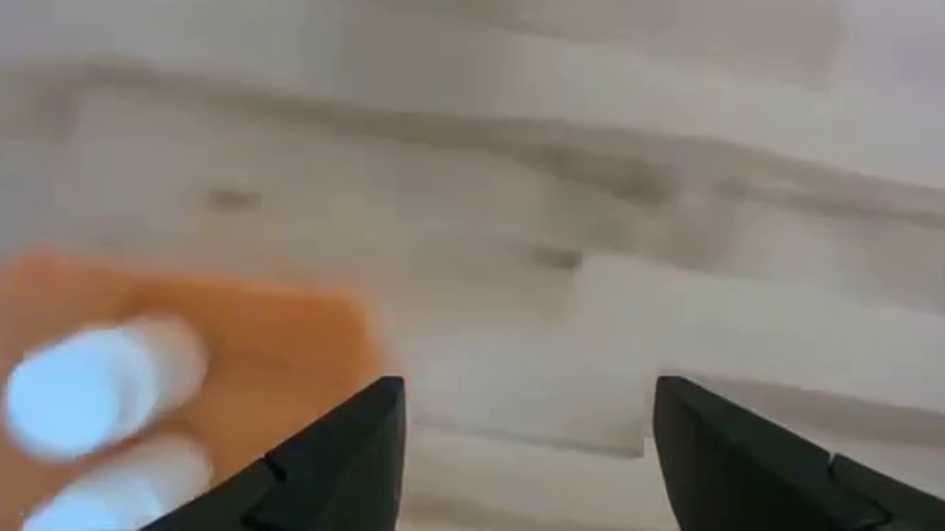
[request] Determine the length of the white bottle at [97, 382].
[reply] Around 7.4 cm
[request] Check whether the width of the white bottle at [97, 382] is under 2 cm.
[reply] No
[request] How far is the white bottle at [97, 382] from where the picture was taken?
[reply] Around 20.1 cm
